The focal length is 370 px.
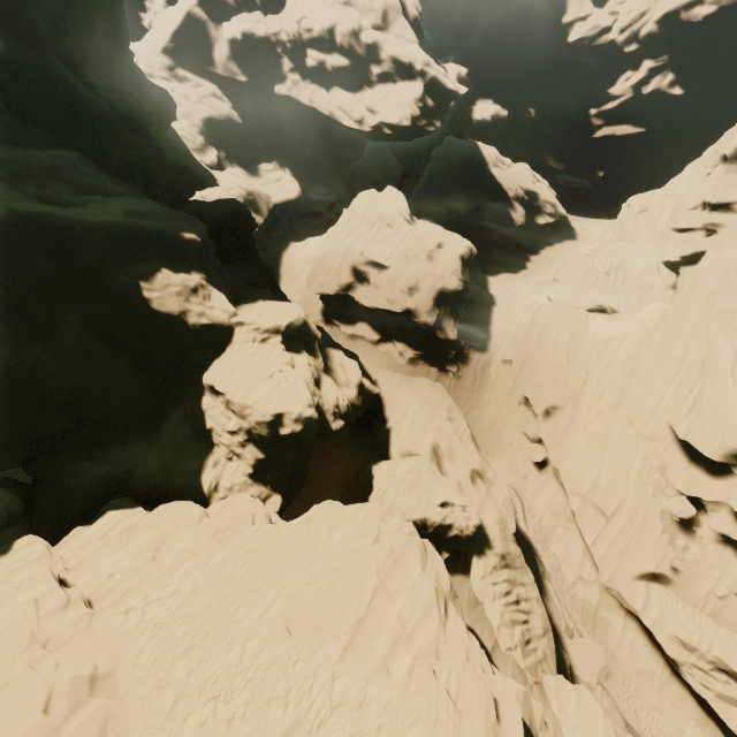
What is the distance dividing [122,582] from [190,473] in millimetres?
5781

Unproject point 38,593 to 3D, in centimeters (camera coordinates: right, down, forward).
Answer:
(-981, 670, 1096)

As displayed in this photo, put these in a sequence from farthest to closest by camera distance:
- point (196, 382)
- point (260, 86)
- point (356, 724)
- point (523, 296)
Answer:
point (260, 86) > point (523, 296) > point (196, 382) > point (356, 724)

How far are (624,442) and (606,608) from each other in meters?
10.8

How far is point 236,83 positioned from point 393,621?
60.0 meters

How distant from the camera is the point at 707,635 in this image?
20.3m

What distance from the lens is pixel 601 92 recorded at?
210 feet

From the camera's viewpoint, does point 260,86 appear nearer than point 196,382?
No

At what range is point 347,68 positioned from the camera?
142ft

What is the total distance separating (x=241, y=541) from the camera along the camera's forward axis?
43.8 feet

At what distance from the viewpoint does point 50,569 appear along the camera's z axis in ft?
37.9

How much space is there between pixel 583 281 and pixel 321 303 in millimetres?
25520

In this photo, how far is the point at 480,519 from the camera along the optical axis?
71.4 feet

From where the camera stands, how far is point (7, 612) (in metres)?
10.3

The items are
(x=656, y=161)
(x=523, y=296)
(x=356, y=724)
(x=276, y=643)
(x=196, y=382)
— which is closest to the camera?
(x=356, y=724)

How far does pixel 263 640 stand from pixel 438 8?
9869cm

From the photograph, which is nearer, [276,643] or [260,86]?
[276,643]

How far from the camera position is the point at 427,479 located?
69.1 feet

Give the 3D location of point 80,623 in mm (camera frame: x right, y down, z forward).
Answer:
(-8507, 7522, 10867)

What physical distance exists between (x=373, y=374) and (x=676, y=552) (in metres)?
22.7

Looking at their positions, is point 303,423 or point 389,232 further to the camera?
point 389,232

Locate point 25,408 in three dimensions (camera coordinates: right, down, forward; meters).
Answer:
(-14.79, 1.71, 15.91)

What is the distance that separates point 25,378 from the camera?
16.0 meters
